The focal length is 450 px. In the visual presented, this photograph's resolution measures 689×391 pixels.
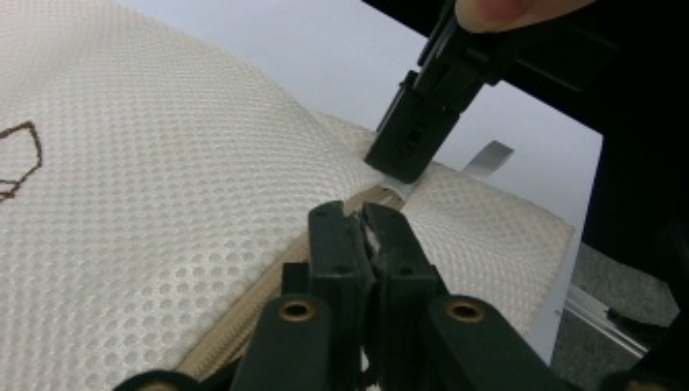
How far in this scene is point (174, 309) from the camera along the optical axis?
12.7cm

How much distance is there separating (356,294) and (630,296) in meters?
1.61

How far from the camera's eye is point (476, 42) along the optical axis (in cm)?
19.0

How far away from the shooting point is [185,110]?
0.720ft

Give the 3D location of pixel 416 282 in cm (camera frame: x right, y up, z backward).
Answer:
(1.2, -1.5, -7.8)

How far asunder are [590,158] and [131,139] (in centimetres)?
33.9

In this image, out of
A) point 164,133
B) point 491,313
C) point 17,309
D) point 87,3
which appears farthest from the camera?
point 87,3

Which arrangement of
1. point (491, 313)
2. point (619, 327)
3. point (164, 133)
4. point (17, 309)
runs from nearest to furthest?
point (491, 313) < point (17, 309) < point (164, 133) < point (619, 327)

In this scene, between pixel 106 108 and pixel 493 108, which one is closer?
pixel 106 108

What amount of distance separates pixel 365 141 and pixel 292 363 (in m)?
0.19

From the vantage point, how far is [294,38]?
34.9 centimetres

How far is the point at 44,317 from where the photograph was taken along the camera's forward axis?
0.14 m

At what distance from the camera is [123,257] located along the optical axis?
6.18 inches

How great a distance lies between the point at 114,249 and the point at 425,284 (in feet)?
0.42

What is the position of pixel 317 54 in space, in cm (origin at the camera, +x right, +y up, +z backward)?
(-2.1, 10.7, -34.5)

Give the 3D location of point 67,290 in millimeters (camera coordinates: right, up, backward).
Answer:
(-95, -32, -146)

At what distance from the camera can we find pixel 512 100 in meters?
0.39

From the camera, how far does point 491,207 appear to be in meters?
0.22

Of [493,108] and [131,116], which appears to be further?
[493,108]

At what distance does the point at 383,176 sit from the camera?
0.23 m

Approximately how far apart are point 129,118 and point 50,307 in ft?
0.33

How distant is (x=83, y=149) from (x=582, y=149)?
0.36m

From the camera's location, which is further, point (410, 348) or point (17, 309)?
point (17, 309)
